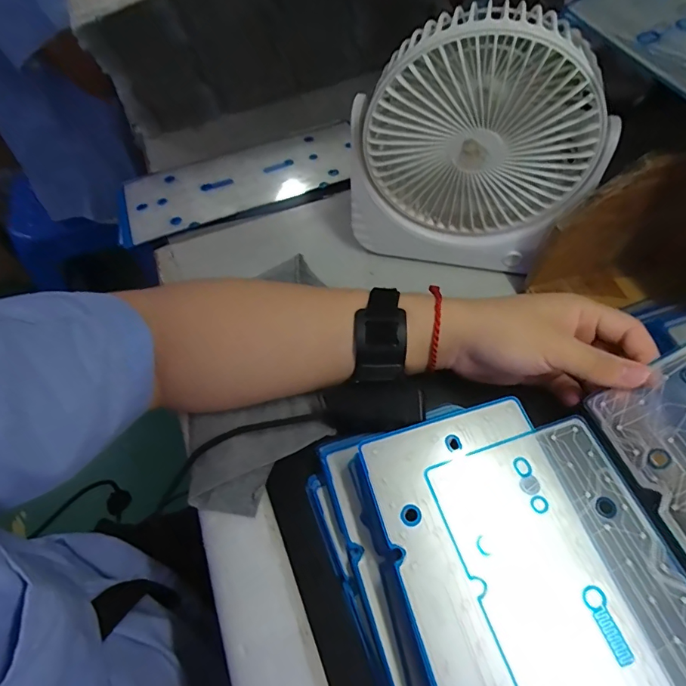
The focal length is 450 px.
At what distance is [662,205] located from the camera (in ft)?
1.225

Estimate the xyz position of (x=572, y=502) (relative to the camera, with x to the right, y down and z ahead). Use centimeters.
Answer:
(13.4, 9.4, 26.1)

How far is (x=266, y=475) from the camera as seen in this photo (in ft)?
1.087

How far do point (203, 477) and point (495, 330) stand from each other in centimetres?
23.5

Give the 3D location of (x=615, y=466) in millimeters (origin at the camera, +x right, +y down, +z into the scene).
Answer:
(166, 75, 272)

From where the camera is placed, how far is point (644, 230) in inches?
15.41

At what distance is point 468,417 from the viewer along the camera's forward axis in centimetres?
29.0

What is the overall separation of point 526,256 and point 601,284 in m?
0.068

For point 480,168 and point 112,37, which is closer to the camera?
point 480,168

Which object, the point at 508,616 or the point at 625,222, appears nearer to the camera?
the point at 508,616

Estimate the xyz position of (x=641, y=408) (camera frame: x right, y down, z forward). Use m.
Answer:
(0.184, 0.040, 0.276)

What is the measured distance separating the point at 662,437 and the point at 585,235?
16.8 centimetres

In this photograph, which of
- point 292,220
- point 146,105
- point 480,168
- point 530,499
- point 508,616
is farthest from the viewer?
point 146,105

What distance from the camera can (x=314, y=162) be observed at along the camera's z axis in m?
0.542

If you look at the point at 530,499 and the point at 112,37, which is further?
the point at 112,37

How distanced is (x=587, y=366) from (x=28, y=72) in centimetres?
84.9

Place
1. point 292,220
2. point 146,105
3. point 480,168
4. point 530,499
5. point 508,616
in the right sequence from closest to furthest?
point 508,616 < point 530,499 < point 480,168 < point 292,220 < point 146,105

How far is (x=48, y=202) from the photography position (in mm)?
1157

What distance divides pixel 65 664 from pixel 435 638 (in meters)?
0.218

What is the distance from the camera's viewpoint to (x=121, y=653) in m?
0.364

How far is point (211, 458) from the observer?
1.112 feet

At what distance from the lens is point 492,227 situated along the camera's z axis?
0.397 m

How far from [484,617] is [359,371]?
6.69 inches
